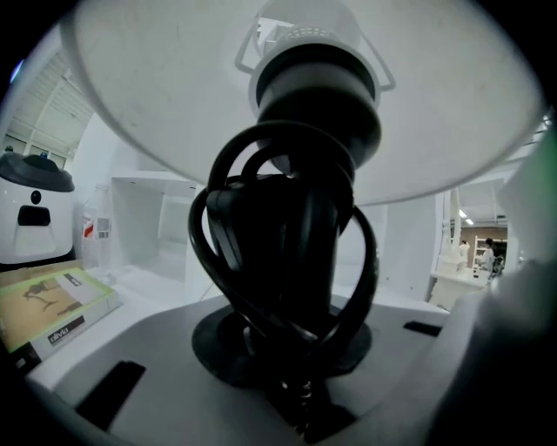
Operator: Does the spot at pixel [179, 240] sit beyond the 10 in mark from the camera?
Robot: yes
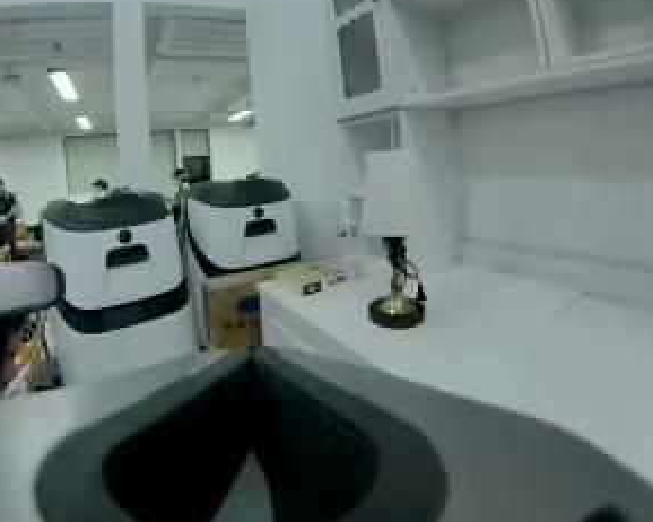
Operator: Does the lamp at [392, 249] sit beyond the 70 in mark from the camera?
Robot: no
